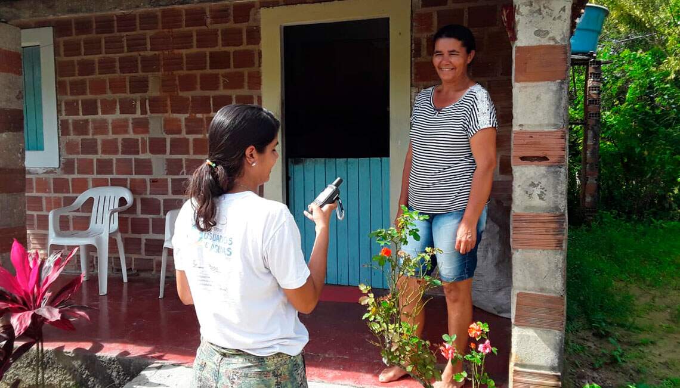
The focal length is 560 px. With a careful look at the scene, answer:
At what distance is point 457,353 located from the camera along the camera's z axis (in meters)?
2.38

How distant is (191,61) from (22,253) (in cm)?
240

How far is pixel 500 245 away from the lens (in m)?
4.08

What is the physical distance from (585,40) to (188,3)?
5.11 metres

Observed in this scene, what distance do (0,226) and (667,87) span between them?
8.07m

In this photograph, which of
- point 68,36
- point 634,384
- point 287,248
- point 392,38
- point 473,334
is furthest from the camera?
point 68,36

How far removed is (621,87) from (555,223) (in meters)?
7.82

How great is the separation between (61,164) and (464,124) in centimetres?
426

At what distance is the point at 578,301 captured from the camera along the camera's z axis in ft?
15.1

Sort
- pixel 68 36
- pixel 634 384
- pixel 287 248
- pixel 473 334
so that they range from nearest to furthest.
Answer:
1. pixel 287 248
2. pixel 473 334
3. pixel 634 384
4. pixel 68 36

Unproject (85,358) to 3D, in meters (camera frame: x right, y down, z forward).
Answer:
(-1.49, 0.97, 3.31)

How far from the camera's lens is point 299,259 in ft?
4.93

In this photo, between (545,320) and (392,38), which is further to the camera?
(392,38)

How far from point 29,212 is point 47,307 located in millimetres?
2930

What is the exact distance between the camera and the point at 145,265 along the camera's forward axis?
518 cm

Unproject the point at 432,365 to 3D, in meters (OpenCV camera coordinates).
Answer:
(0.39, 0.73, 2.39)

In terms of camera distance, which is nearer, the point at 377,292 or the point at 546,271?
the point at 546,271

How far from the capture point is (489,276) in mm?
4059

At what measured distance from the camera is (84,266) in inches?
195

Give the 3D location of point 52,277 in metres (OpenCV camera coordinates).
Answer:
(-1.54, 0.45, 3.02)

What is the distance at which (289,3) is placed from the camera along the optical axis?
4.55 m

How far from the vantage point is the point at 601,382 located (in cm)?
321

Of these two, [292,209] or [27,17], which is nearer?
[27,17]
